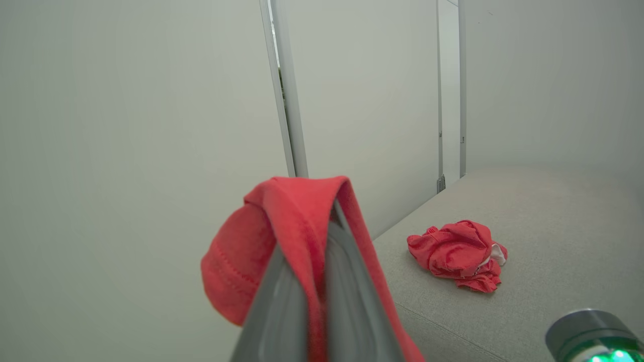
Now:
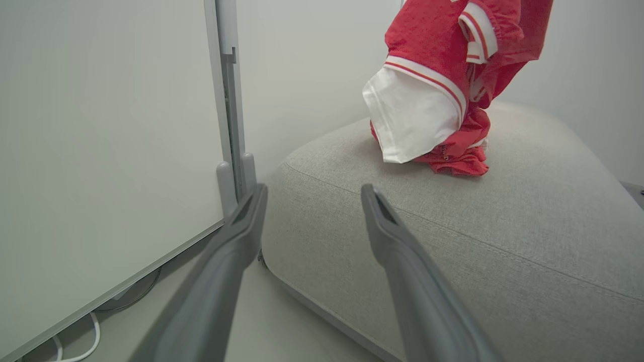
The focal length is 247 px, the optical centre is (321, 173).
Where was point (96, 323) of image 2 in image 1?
out of view
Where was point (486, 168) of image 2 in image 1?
[496, 285]
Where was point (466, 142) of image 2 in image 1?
[473, 264]
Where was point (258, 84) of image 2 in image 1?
hidden
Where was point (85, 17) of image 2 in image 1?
[228, 194]
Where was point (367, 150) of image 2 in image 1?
[407, 262]
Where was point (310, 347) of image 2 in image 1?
out of view
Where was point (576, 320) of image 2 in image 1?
out of view
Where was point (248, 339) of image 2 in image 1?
out of view
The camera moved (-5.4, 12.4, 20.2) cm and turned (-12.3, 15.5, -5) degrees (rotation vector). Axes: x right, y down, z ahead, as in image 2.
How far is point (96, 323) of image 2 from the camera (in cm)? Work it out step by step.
In image 1: out of view, so can't triangulate
Depth by eye ≈ 47.4 cm
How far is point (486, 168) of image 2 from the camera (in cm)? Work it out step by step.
In image 1: (496, 285)
Lens distortion: small
With the camera's turn undone = (496, 285) rotated by (12.3, -15.5, 5) degrees = (396, 225)
Parallax in x = 396 - 486 = -90 px
Pixels from centre = 396 - 321 = 75 px
Depth = (focal length × move right - pixels from centre × move ahead) / parallax = (247 × (-5.4) - 75 × 20.2) / (-90) = (-1333.8 - 1515) / (-90) = -2848.8 / (-90) = 31.7 cm
